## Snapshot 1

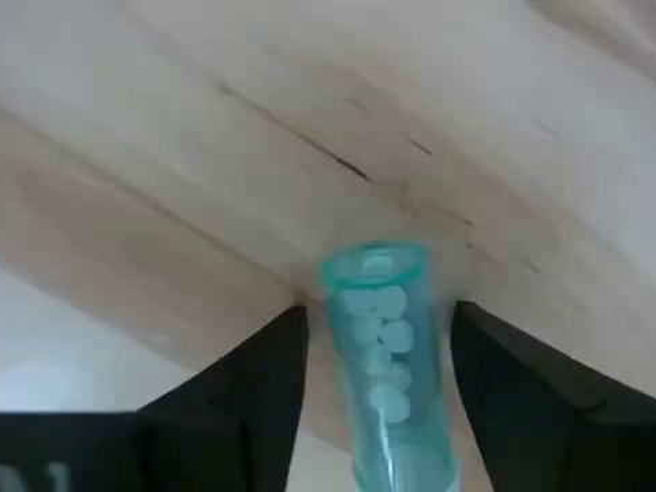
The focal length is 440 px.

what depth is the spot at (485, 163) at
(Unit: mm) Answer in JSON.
{"answer_mm": 96}

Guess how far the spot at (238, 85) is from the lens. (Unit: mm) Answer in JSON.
{"answer_mm": 89}

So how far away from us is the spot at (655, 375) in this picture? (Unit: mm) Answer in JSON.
{"answer_mm": 119}

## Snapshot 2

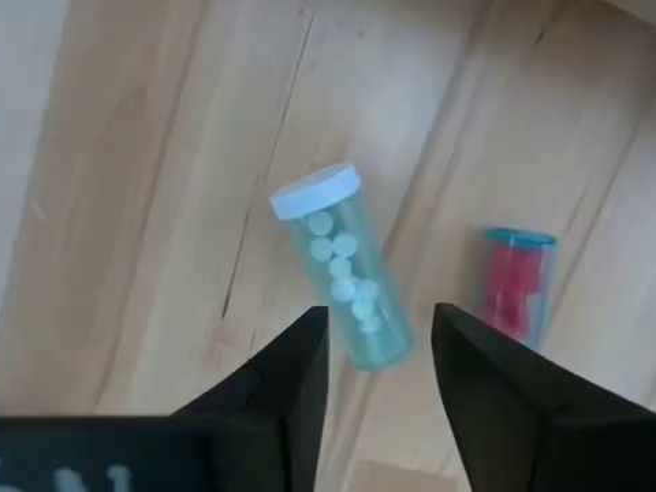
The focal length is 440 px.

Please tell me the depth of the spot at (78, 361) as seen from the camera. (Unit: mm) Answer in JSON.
{"answer_mm": 148}

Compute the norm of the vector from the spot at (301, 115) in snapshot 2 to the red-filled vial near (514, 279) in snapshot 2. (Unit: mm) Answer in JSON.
{"answer_mm": 87}

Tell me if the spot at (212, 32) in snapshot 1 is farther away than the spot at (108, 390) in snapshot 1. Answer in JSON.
{"answer": false}

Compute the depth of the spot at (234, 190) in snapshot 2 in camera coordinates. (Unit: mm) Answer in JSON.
{"answer_mm": 142}

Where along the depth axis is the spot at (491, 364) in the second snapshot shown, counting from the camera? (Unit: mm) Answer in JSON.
{"answer_mm": 73}

